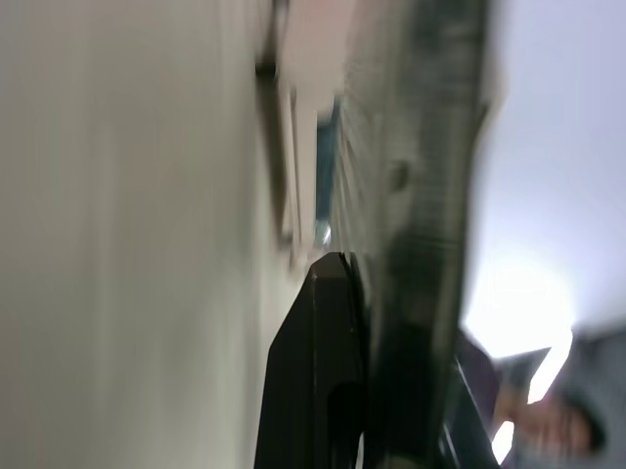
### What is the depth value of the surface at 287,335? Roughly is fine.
7 centimetres

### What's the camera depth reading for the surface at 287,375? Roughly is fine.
6 centimetres

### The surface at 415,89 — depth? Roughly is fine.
6 centimetres

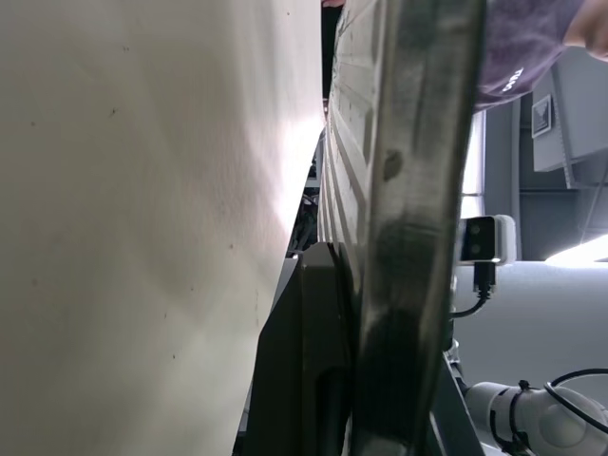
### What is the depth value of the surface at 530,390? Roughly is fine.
37 centimetres

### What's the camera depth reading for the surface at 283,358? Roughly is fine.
6 centimetres

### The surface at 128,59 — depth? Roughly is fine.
8 centimetres

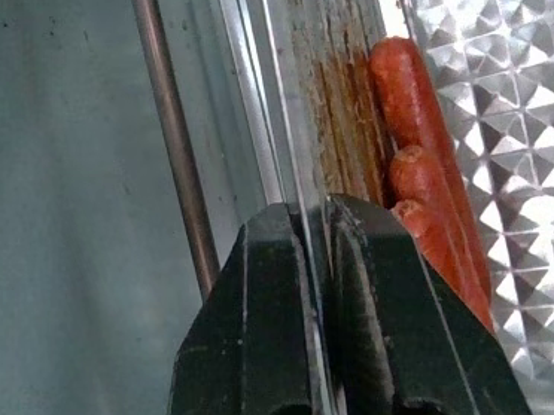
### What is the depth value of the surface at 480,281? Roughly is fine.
20 centimetres

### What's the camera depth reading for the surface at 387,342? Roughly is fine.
6 centimetres

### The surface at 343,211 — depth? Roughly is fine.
8 centimetres

